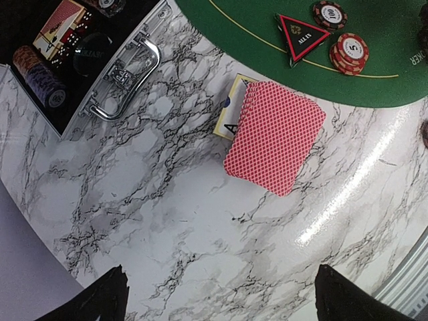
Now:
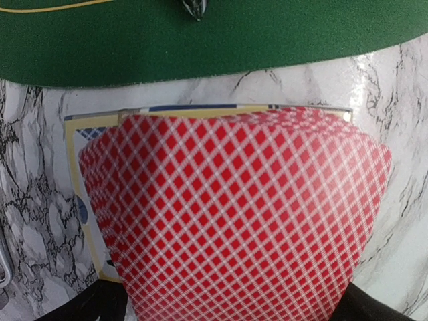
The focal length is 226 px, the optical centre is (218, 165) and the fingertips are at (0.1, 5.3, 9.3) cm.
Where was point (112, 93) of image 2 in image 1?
[254, 72]
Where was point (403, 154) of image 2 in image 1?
[342, 146]
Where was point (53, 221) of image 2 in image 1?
[189, 101]
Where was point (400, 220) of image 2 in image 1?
[335, 176]
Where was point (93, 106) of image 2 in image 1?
[245, 73]
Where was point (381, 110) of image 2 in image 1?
[337, 124]
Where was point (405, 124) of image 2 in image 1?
[346, 135]
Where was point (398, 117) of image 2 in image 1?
[344, 130]
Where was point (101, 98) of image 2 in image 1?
[249, 71]
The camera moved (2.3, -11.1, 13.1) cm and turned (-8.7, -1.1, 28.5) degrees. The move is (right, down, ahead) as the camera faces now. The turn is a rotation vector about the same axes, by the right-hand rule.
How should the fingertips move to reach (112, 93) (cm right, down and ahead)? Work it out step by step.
In image 1: (254, 72)
Lens distortion: too large to triangulate
Depth ≈ 7.7 cm
Right of the camera ≈ -4.1 cm
Down from the camera ≈ -2.8 cm
From the fingertips = (right, down, depth) - fingertips = (-4.1, -2.8, 7.7) - (0.1, 5.3, 9.3) = (-4.2, -8.1, -1.6) cm
Between the fingers? no
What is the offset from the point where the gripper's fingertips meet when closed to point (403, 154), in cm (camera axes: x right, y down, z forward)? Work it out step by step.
In image 1: (342, 146)
Lens distortion: too large to triangulate
Depth ≈ 7.7 cm
Right of the camera ≈ 8.3 cm
Down from the camera ≈ -0.5 cm
From the fingertips = (right, down, depth) - fingertips = (8.3, -0.5, 7.7) - (0.1, 5.3, 9.3) = (8.2, -5.8, -1.6) cm
Between the fingers? no
